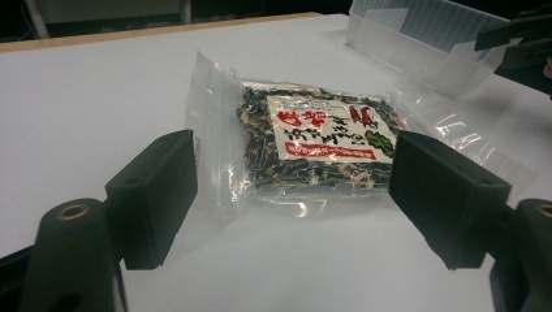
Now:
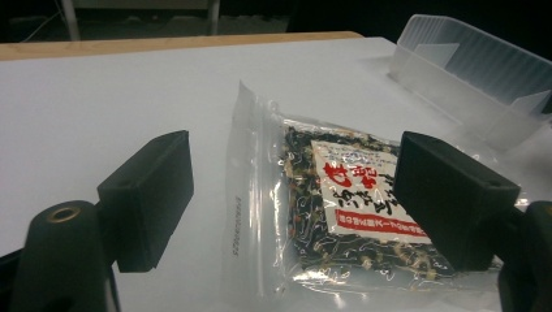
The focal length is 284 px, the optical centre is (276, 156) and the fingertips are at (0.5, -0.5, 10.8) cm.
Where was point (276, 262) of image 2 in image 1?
[233, 184]
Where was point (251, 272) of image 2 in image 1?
[211, 191]
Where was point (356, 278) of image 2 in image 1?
[303, 191]
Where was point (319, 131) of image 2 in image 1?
[274, 88]
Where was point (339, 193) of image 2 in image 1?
[289, 130]
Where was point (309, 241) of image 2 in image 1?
[262, 167]
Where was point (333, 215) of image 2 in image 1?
[284, 146]
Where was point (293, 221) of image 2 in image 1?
[248, 154]
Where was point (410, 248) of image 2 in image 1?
[353, 167]
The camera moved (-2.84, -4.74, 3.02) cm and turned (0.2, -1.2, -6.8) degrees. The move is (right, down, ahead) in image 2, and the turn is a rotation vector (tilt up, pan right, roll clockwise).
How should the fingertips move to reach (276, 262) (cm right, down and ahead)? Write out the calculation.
Same point in image 1: (233, 184)
Lens distortion: small
Without the rotation = (233, 184) rotated by (-0.2, 1.2, 6.8) degrees = (236, 180)
Disparity in y = 180 - 262 = -82 px
Pixels from centre = 180 - 156 = 24 px
Depth = (focal length * move down - pixels from centre * move ahead) / disparity = (284 * (-4.74) - 24 * 3.02) / (-82) = (-1346.16 - 72.48) / (-82) = -1418.64 / (-82) = 17.3 cm
Right of the camera = (x - centre x) * depth / focal length = (276 - 276) * 17.3 / 284 = 0.0 cm
Down from the camera = (y - centre y) * depth / focal length = (262 - 156) * 17.3 / 284 = 6.5 cm
From the fingertips = (right, down, depth) - fingertips = (0.0, 6.5, 17.3) - (0.5, -0.5, 10.8) = (-0.5, 7.0, 6.5) cm
Would closing now pinch that exact spot? no
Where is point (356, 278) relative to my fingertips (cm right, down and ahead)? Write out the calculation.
Same point in image 1: (303, 191)
Lens distortion: small
Without the rotation = (303, 191) rotated by (-0.2, 1.2, 6.8) degrees = (305, 195)
Disparity in y = 195 - 278 = -83 px
Pixels from centre = 195 - 156 = 39 px
Depth = (focal length * move down - pixels from centre * move ahead) / disparity = (284 * (-4.74) - 39 * 3.02) / (-83) = (-1346.16 - 117.78) / (-83) = -1463.94 / (-83) = 17.6 cm
Right of the camera = (x - centre x) * depth / focal length = (356 - 276) * 17.6 / 284 = 5.0 cm
Down from the camera = (y - centre y) * depth / focal length = (278 - 156) * 17.6 / 284 = 7.6 cm
From the fingertips = (right, down, depth) - fingertips = (5.0, 7.6, 17.6) - (0.5, -0.5, 10.8) = (4.5, 8.1, 6.8) cm
Would closing now pinch that exact spot? no
